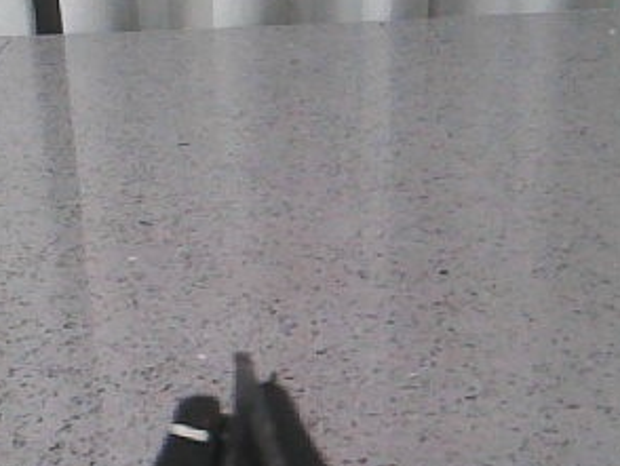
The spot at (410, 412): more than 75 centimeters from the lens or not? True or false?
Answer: false
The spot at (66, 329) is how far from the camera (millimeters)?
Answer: 349 millimeters
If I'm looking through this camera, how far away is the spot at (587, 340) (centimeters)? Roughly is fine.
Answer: 34 centimeters
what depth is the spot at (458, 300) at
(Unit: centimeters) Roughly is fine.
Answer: 37 centimeters
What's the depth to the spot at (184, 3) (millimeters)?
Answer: 763 millimeters
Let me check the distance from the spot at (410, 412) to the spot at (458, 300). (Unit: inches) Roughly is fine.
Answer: 3 inches
